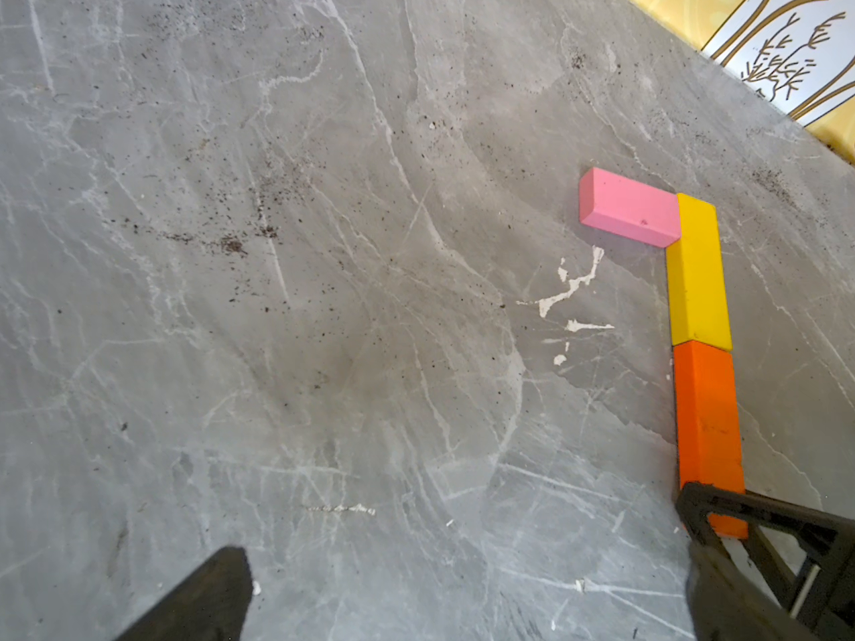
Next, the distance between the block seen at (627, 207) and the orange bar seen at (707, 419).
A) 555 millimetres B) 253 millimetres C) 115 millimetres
C)
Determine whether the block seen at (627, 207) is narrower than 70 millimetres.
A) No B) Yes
B)
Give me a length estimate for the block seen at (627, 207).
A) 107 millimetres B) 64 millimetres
B)
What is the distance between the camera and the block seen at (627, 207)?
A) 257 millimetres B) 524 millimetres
A)
